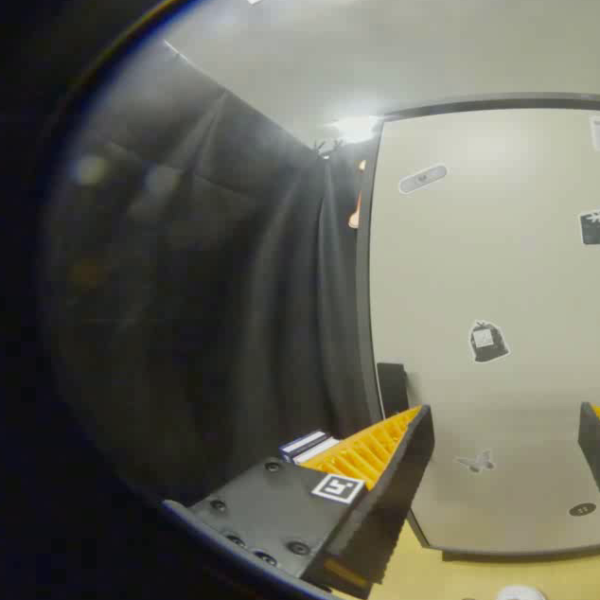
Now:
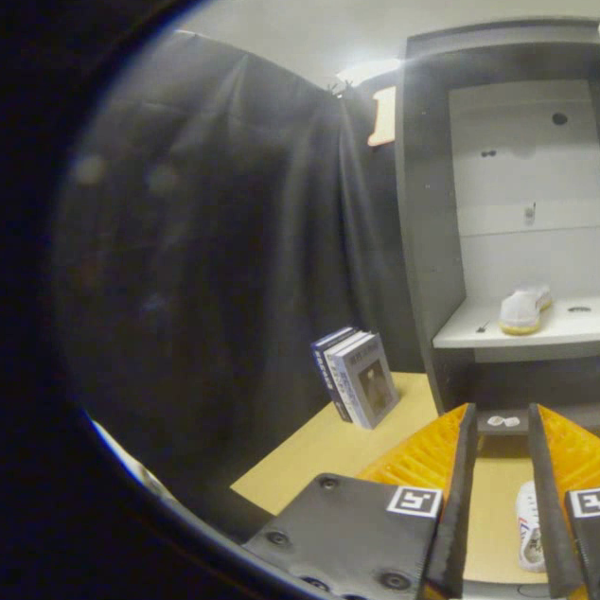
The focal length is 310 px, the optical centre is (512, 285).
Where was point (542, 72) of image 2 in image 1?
hidden
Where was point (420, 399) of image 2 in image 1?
hidden
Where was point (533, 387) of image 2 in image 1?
hidden
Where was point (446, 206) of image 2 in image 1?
hidden
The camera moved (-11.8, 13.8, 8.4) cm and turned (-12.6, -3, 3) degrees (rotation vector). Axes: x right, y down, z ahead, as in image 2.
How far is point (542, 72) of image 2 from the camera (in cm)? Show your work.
Same point in image 1: hidden, so can't triangulate
Depth by eye ~ 53.7 cm
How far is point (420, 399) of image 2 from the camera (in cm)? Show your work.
Same point in image 1: hidden, so can't triangulate
Depth by eye ~ 78.6 cm
